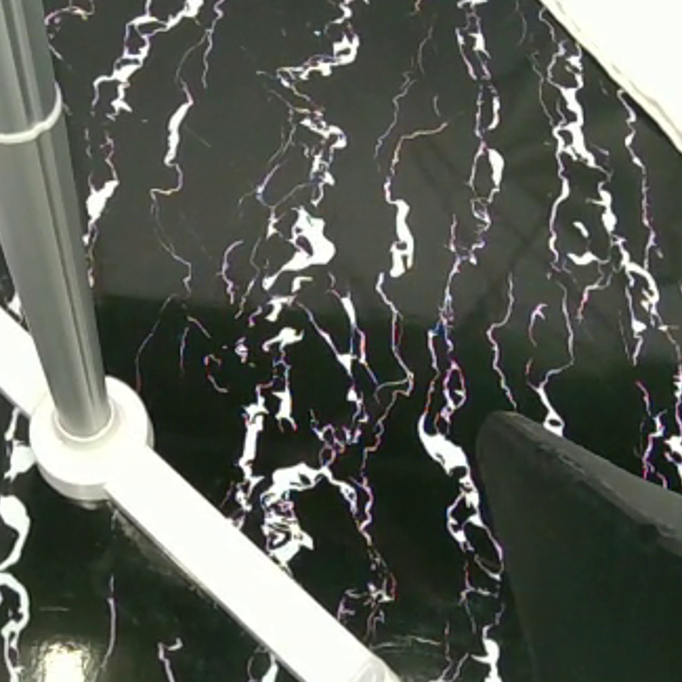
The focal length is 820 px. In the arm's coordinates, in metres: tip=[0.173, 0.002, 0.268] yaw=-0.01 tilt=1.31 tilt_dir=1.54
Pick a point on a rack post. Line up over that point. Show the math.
Rack post: pixel (15, 135)
Going straight down, the gripper lands at: (222, 602)
Error right in the image ~ -0.053 m
Error up in the image ~ 0.072 m
Image right, in the arm's axes = (cos(yaw), sin(yaw)) = (cos(-0.01), sin(-0.01)) = (1.000, -0.010)
Image up, in the arm's axes = (-sin(yaw), cos(yaw)) = (0.010, 1.000)
Move = error right * image right + error up * image up = -0.053 * (1.000, -0.010) + 0.072 * (0.010, 1.000) = (-0.052, 0.073) m
Goal = tip + move = (0.173, 0.002) + (-0.052, 0.073) = (0.121, 0.075) m
Distance to move = sqrt((-0.052)**2 + 0.073**2) = 0.090 m
Lined up before moving (within 0.02 m)? 0.090 >= 0.02, so no
